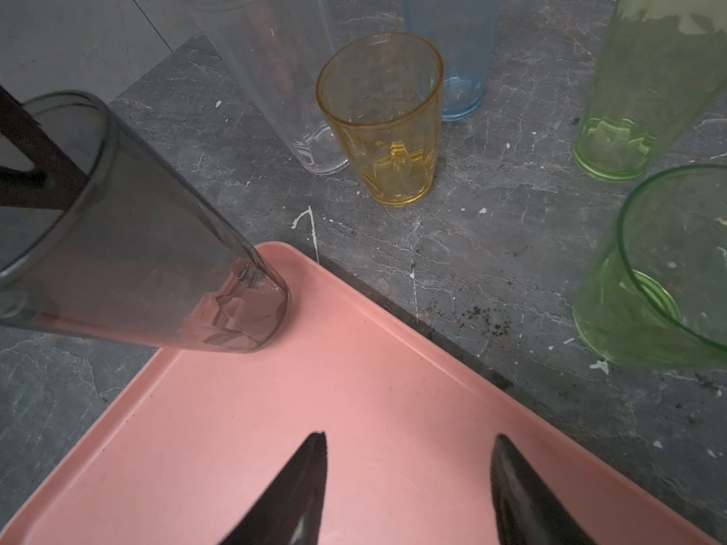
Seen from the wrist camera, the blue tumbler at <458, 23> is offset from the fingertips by 41 millimeters right.
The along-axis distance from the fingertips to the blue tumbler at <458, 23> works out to 211 millimeters.
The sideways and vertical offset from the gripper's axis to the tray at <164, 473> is 160 millimeters left and 117 millimeters down.
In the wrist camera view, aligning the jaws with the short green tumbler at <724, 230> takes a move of 161 millimeters right and 36 millimeters up.
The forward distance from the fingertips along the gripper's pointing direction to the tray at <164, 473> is 65 millimeters.
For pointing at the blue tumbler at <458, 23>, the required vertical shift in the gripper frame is up.
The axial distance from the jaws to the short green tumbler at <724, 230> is 82 millimeters.
